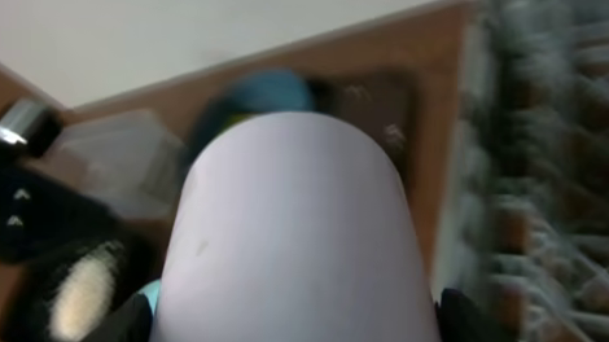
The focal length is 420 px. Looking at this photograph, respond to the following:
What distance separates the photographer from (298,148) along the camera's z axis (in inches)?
3.91

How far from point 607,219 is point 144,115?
1.745 feet

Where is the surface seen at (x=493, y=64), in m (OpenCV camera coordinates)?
(0.161, -0.092, 0.367)

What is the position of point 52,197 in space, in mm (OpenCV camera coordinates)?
(-191, 20, 309)

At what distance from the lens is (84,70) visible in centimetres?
85.8

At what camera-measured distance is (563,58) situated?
1.236ft

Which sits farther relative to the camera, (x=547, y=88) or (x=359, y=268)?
(x=547, y=88)

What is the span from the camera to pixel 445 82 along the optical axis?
1.497 feet

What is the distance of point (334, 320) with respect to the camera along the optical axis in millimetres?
71

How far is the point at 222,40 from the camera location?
0.675 meters

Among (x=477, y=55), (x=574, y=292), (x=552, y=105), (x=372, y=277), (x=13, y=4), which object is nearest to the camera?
(x=372, y=277)

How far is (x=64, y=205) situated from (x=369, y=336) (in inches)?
12.17

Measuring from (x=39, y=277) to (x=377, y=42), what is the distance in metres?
0.664

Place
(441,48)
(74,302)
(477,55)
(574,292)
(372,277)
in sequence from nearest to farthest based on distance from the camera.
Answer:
(372,277), (574,292), (477,55), (441,48), (74,302)

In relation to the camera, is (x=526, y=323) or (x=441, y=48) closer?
(x=526, y=323)

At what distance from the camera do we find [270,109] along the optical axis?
22.32 inches

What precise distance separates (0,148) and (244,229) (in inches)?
12.91

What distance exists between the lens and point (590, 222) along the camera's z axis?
30.9 centimetres

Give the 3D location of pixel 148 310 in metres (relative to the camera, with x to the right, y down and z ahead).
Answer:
(-0.033, 0.030, 0.088)

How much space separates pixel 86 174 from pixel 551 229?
0.762m

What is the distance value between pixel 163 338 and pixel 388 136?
402mm

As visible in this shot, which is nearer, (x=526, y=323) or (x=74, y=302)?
(x=526, y=323)

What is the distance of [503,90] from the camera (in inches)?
15.32
